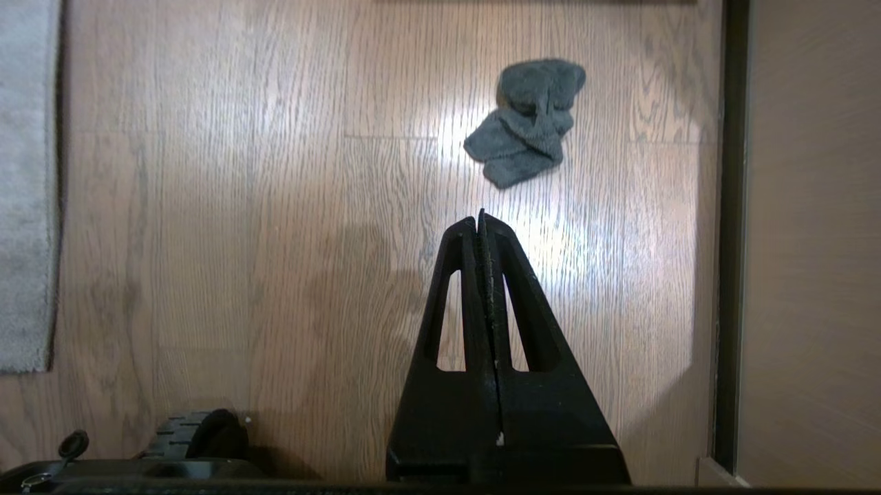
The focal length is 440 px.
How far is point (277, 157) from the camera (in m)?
0.602
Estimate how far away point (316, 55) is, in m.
0.602
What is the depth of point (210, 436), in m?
0.526
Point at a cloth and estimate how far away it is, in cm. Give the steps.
Position in the image: (526, 119)
Opposite edges: (494, 184), (562, 59)
Apparent size = sqrt((562 - 494)^2 + (184 - 59)^2) = 142 px
Actual size ≈ 18.3 cm
Depth = focal length * actual size / apparent size = 440 * 18.3 / 142 = 56.7 cm
